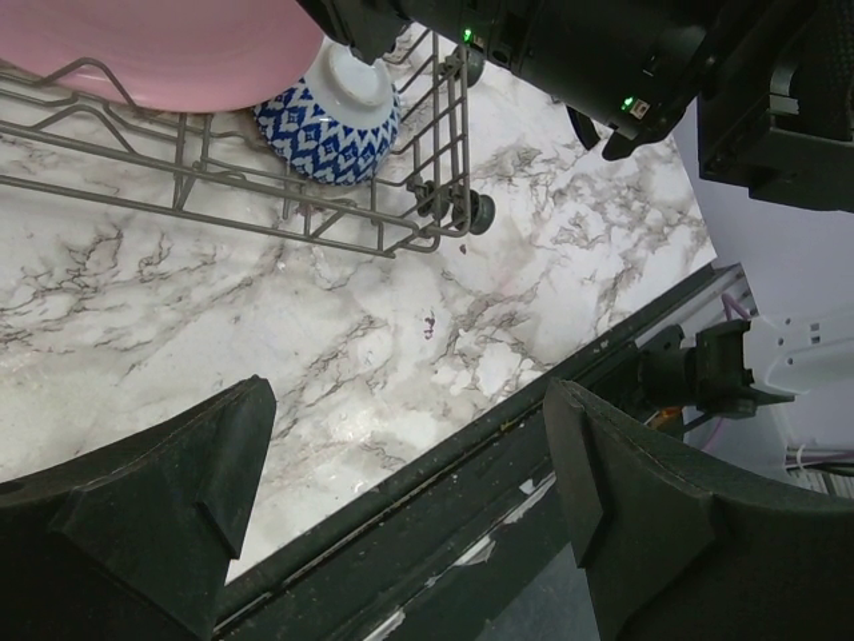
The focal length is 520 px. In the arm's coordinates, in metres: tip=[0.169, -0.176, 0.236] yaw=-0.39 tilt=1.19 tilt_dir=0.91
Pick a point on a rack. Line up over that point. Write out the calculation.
Rack: at (419, 203)
Spot straight below the gripper: (218, 424)
Offset right in the picture ≈ 0.129 m
Offset up in the picture ≈ 0.174 m
Picture right, in the arm's axes = (cos(yaw), sin(yaw)) = (cos(-0.39), sin(-0.39)) = (0.925, -0.380)
Picture up, in the arm's axes = (-sin(yaw), cos(yaw)) = (0.380, 0.925)
Move = offset right × picture right + offset up × picture up = 0.129 × (0.925, -0.380) + 0.174 × (0.380, 0.925) = (0.185, 0.112) m
New position = tip + move = (0.169, -0.176) + (0.185, 0.112) = (0.354, -0.064) m
Distance to move = √(0.185² + 0.112²) = 0.216 m
Lined up to begin with (within 0.02 m)? 0.216 ≥ 0.02, so no
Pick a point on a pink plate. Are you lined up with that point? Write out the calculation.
Pink plate: at (196, 56)
Spot straight below the gripper: (218, 424)
Offset right in the picture ≈ -0.047 m
Offset up in the picture ≈ 0.208 m
Picture right, in the arm's axes = (cos(yaw), sin(yaw)) = (cos(-0.39), sin(-0.39)) = (0.925, -0.380)
Picture up, in the arm's axes = (-sin(yaw), cos(yaw)) = (0.380, 0.925)
Move = offset right × picture right + offset up × picture up = -0.047 × (0.925, -0.380) + 0.208 × (0.380, 0.925) = (0.036, 0.210) m
New position = tip + move = (0.169, -0.176) + (0.036, 0.210) = (0.205, 0.034) m
Distance to move = √(0.036² + 0.210²) = 0.213 m
Lined up (within 0.02 m)? 0.213 ≥ 0.02, so no
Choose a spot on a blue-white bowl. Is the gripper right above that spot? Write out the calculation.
Blue-white bowl: at (330, 126)
Spot straight below the gripper: (218, 424)
Offset right in the picture ≈ 0.040 m
Offset up in the picture ≈ 0.196 m
Picture right, in the arm's axes = (cos(yaw), sin(yaw)) = (cos(-0.39), sin(-0.39)) = (0.925, -0.380)
Picture up, in the arm's axes = (-sin(yaw), cos(yaw)) = (0.380, 0.925)
Move = offset right × picture right + offset up × picture up = 0.040 × (0.925, -0.380) + 0.196 × (0.380, 0.925) = (0.111, 0.166) m
New position = tip + move = (0.169, -0.176) + (0.111, 0.166) = (0.280, -0.010) m
Distance to move = √(0.111² + 0.166²) = 0.200 m
Lined up (within 0.02 m)? 0.200 ≥ 0.02, so no
